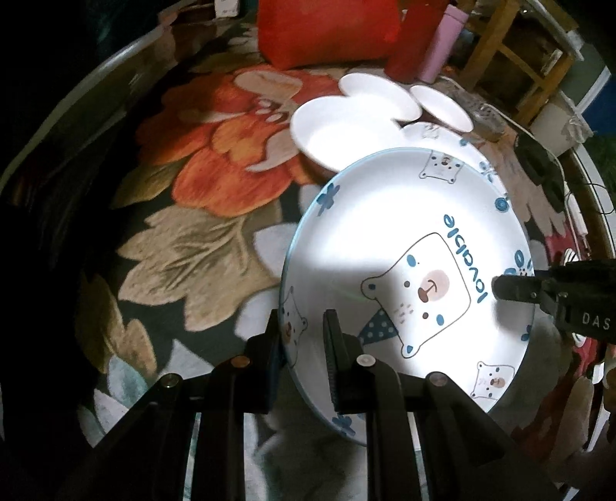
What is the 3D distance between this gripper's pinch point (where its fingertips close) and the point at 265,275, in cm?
7.4

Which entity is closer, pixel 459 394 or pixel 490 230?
pixel 459 394

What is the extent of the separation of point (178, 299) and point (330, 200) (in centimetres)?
14.6

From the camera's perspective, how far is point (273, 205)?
0.708ft

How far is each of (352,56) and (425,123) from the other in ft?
0.733

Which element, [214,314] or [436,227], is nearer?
[436,227]

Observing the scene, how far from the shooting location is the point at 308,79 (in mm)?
305

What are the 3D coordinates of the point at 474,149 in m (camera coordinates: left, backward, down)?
(-0.238, -0.249, -0.152)

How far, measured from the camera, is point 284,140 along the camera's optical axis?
0.246m

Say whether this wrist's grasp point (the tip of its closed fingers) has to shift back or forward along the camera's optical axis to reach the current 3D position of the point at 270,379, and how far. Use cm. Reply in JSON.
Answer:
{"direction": "back", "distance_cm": 5.9}

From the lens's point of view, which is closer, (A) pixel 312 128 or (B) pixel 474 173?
(B) pixel 474 173

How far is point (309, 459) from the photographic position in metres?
0.142

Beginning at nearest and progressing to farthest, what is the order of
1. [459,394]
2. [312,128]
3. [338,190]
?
1. [459,394]
2. [338,190]
3. [312,128]

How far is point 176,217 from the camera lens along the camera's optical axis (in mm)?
199

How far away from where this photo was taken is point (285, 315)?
0.340 ft

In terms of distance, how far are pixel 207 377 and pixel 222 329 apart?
0.352ft

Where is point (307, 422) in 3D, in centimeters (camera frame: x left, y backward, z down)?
(0.0, -15.5, 13.1)

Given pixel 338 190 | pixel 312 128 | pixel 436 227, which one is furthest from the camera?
pixel 312 128

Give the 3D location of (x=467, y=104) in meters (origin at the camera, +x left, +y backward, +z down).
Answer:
(-0.316, -0.312, -0.301)

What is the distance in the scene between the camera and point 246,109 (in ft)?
0.856

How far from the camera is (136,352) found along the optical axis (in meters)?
0.152

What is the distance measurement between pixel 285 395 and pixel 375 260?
0.121 m

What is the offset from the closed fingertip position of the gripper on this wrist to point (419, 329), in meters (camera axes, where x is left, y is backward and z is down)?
(-0.072, -0.003, 0.011)

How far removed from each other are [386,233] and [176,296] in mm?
170

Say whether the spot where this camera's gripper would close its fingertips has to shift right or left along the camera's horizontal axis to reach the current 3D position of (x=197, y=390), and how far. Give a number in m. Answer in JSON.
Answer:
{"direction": "left", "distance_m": 0.037}

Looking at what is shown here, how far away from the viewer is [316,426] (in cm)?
15.4

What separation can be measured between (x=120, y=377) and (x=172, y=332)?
0.246ft
